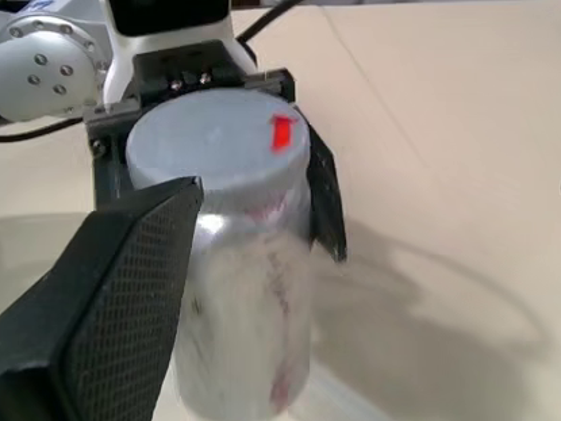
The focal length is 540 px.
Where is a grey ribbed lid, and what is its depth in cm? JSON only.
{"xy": [219, 136], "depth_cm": 13.5}
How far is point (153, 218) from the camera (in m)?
0.078
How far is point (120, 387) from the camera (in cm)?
6.7
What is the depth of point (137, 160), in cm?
12.9
